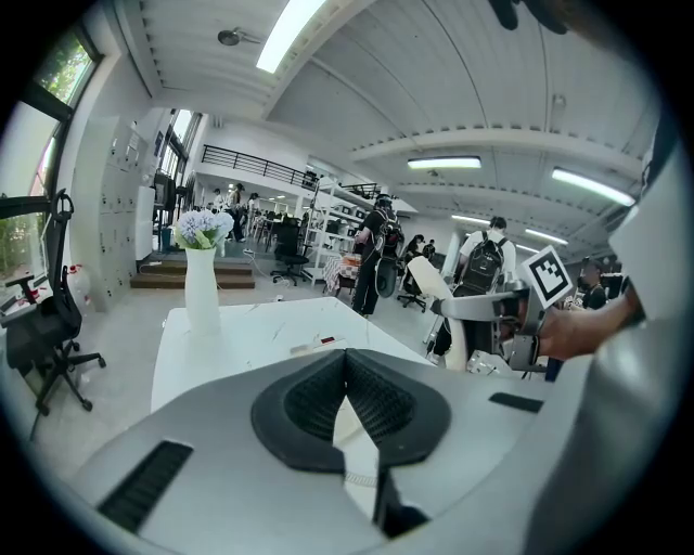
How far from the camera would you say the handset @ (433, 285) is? 0.7 ft from the camera.
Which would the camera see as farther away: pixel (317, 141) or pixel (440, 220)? Pixel (440, 220) is farther.
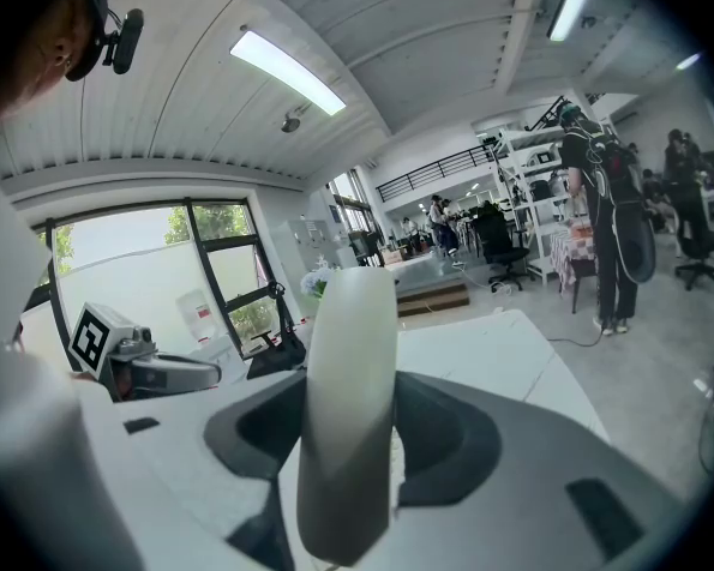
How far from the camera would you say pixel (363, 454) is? 0.2 ft from the camera.
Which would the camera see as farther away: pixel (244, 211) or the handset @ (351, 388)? Pixel (244, 211) is farther.
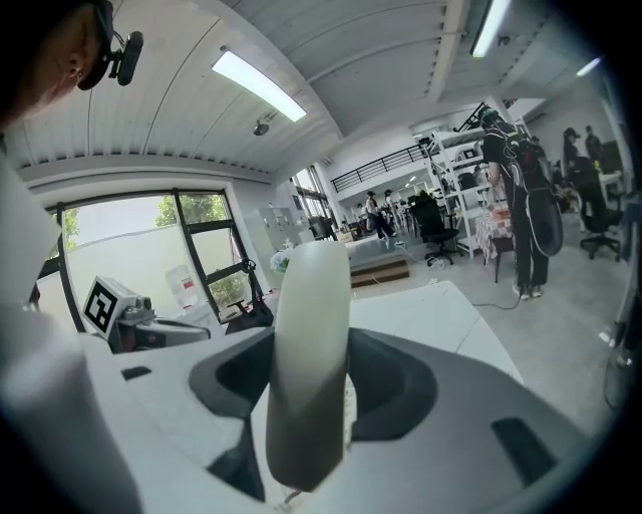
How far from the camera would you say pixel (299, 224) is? 10.6 ft from the camera.
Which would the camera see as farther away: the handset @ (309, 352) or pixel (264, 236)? Pixel (264, 236) is farther.
